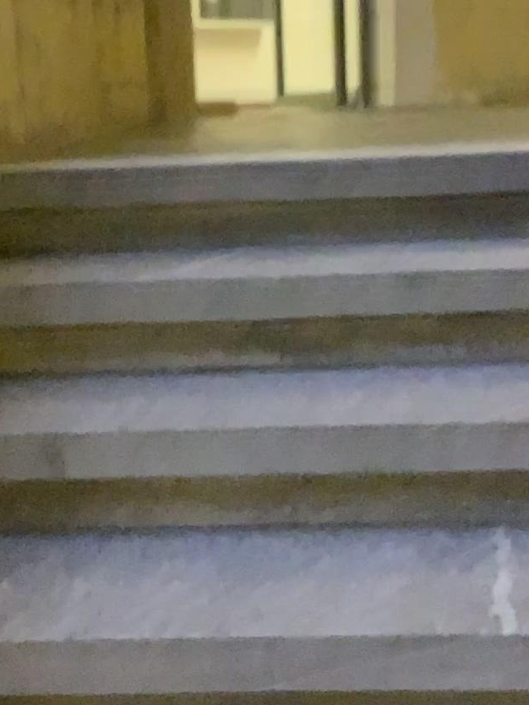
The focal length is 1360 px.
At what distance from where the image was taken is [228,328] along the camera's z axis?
2062 millimetres

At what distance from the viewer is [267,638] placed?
149 centimetres

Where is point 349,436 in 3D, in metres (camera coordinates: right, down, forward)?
(0.11, 0.11, 1.77)

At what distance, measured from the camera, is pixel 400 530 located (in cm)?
177

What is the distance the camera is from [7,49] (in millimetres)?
2685

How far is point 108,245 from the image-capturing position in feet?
7.43

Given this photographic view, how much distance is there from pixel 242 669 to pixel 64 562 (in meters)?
0.33

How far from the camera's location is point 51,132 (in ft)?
10.1

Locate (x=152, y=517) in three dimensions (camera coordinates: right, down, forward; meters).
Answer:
(-0.15, 0.22, 1.83)

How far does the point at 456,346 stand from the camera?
2003 mm

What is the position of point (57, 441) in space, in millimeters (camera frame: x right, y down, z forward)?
(-273, 118, 1791)

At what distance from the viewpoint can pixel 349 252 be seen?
220 cm

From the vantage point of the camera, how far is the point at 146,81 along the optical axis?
4524 mm
